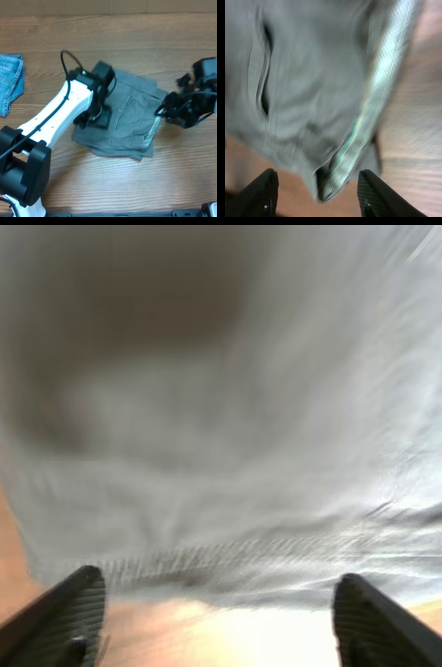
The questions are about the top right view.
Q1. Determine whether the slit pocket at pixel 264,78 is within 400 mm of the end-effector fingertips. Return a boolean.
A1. true

